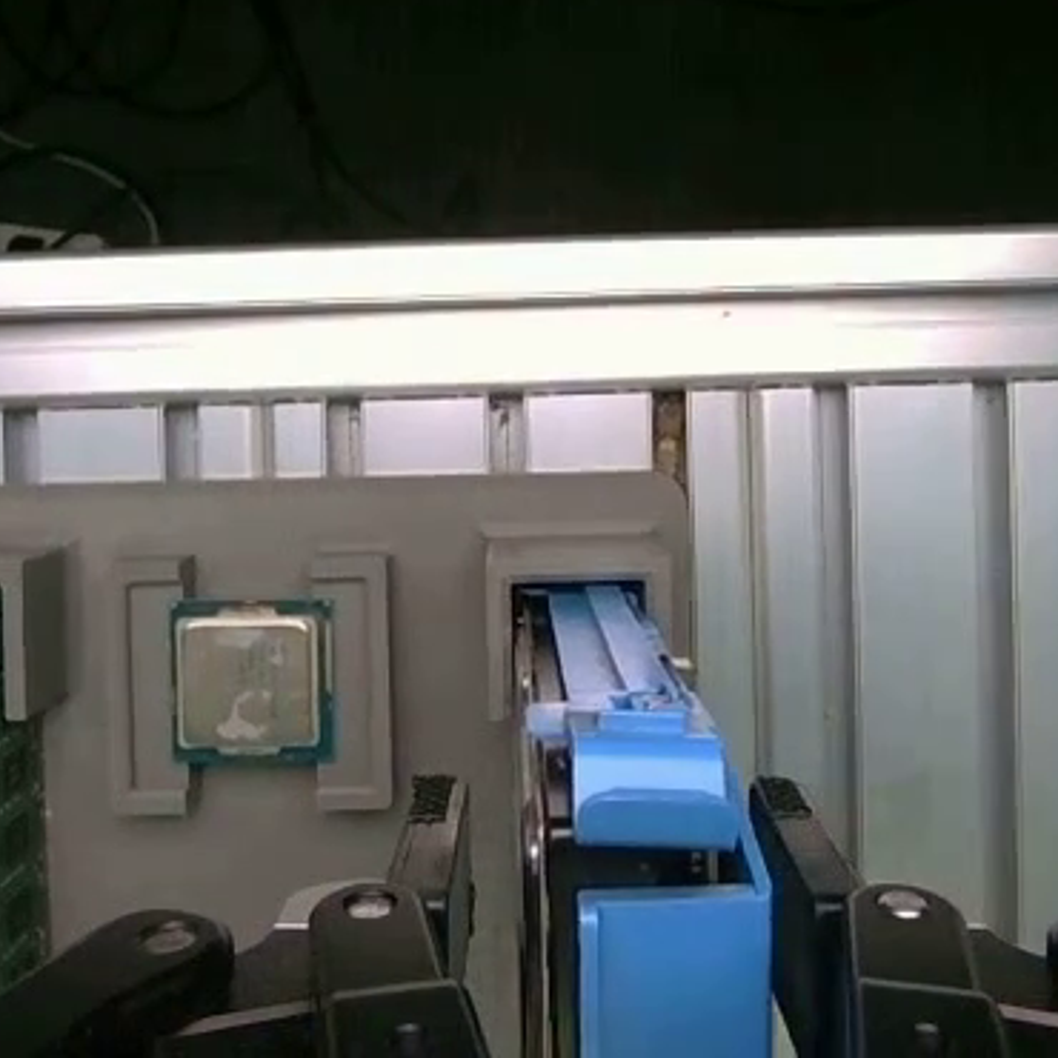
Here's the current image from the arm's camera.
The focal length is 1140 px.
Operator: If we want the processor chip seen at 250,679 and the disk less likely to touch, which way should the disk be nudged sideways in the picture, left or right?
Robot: right
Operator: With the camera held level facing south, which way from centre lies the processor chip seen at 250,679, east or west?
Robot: east
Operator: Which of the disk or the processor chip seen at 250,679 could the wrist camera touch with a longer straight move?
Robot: the processor chip
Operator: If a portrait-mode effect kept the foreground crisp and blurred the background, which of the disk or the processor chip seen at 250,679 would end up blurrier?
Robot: the processor chip
